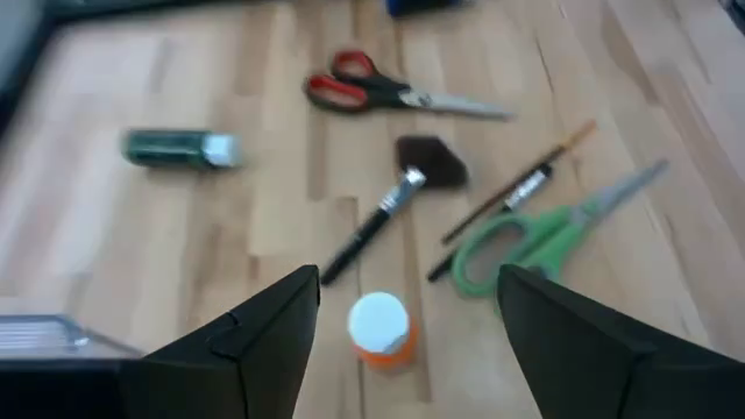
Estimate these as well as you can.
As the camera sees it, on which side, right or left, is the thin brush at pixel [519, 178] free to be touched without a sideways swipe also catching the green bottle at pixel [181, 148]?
right

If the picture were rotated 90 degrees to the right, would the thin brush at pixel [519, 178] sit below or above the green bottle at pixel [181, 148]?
below

